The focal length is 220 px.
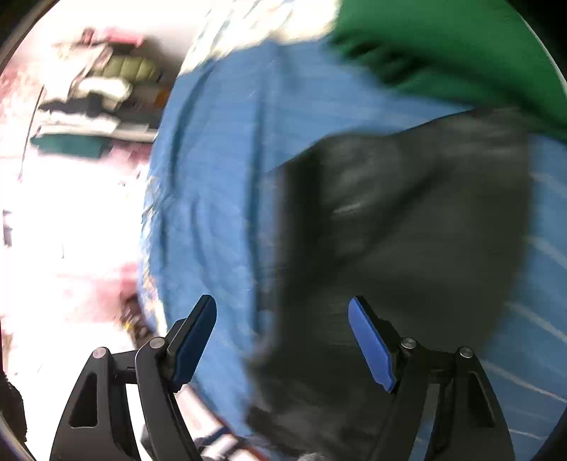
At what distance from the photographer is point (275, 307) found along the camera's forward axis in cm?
21.2

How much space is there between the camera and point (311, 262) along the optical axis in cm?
18.8

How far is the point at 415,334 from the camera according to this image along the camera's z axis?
12.8 centimetres

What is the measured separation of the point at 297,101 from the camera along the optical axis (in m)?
0.196

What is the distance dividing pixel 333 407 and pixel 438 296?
14.4cm

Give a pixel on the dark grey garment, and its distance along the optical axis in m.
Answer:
(397, 255), 0.143 m

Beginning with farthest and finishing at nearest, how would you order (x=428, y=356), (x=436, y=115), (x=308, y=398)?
1. (x=308, y=398)
2. (x=436, y=115)
3. (x=428, y=356)

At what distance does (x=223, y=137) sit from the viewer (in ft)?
0.912

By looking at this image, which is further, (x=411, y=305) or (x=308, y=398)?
(x=308, y=398)

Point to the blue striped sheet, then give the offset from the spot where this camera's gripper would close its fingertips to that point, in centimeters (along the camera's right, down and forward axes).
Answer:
(220, 199), offset (-8.3, -9.1, 14.6)

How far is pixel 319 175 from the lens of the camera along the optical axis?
7.19 inches

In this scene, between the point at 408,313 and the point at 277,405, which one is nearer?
the point at 408,313

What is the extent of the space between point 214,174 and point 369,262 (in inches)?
9.16

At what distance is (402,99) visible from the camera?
0.128 metres

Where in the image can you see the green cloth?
(454, 50)

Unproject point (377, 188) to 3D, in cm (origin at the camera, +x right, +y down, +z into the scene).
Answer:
(7.2, -4.0, 15.2)

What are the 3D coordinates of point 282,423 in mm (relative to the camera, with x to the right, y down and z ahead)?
(0, 226, 199)

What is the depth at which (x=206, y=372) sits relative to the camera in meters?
0.305

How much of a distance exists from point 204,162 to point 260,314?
0.232 metres
